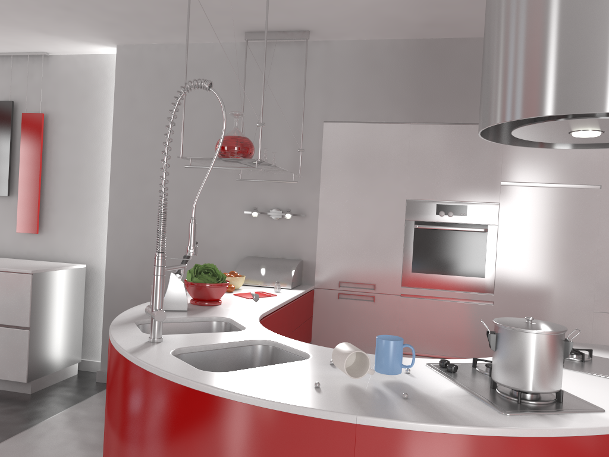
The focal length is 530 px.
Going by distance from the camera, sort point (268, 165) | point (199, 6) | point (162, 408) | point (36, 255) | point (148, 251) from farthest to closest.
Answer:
point (36, 255) → point (148, 251) → point (199, 6) → point (268, 165) → point (162, 408)

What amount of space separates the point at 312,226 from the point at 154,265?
1.97 m

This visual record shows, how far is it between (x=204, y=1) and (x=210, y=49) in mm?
753

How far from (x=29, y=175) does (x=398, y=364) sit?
3.94 m

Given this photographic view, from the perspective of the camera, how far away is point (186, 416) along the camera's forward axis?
4.74ft

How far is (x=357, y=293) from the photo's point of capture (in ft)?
12.0

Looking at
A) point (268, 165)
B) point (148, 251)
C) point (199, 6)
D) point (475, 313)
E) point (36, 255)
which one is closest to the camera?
point (268, 165)

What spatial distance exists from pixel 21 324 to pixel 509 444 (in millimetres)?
3484

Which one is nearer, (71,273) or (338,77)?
(338,77)

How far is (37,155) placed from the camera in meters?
4.38

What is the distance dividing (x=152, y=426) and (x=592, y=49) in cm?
159

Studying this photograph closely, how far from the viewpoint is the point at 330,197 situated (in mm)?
3688

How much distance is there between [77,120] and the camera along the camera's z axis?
4.36 meters

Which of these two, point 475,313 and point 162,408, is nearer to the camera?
point 162,408

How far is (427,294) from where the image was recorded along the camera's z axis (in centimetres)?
355

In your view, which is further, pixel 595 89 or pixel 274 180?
pixel 274 180

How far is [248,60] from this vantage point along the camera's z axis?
3.82 m

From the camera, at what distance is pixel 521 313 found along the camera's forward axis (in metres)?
3.42

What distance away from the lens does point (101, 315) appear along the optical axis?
14.2 feet

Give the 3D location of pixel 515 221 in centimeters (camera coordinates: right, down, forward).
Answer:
(137, -4, 342)

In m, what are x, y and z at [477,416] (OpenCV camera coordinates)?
(0.42, 0.46, 1.28)

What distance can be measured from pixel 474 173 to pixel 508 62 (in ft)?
6.63

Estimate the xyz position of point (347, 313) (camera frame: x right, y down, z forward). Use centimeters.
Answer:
(30, 59, 366)
